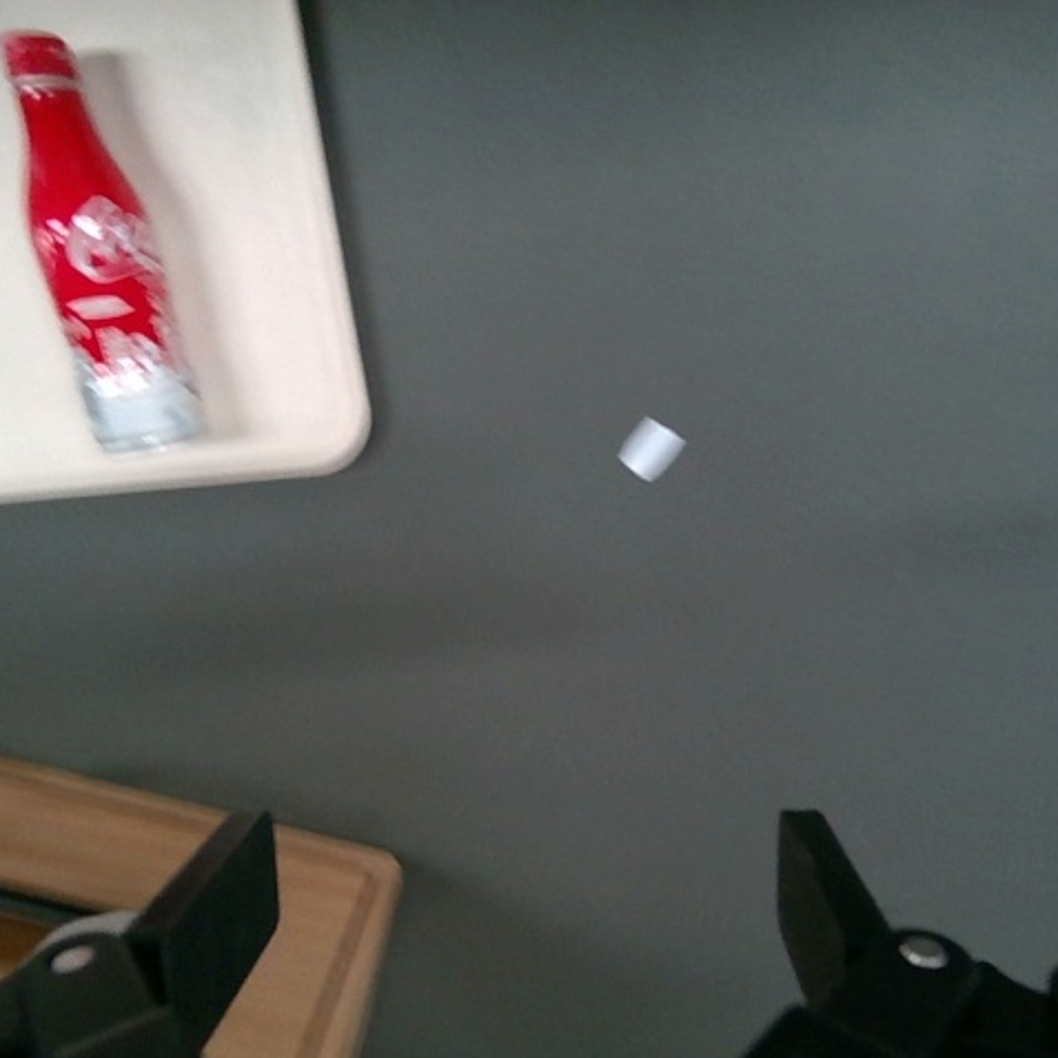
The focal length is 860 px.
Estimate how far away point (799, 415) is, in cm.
45.8
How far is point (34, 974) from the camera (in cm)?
9.5
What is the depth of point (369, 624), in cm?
50.0
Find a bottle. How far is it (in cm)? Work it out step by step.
Location: (89, 231)
Edge pixels: (38, 255), (146, 220)
Apparent size = √((146 - 38)² + (255 - 220)²) = 114 px
True size ≈ 5.0 cm
Distance from the camera = focal length × true size / apparent size = 860 × 5.0 / 114 = 37.7 cm
